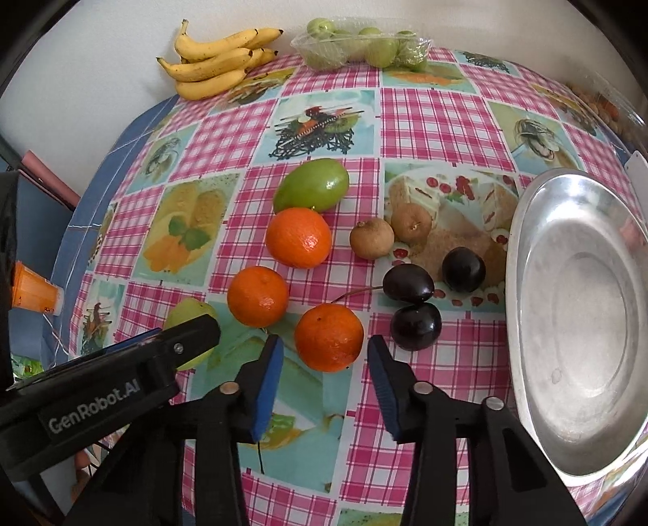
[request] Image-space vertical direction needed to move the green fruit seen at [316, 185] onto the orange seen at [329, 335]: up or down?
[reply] Down
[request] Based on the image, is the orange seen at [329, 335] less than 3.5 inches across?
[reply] Yes
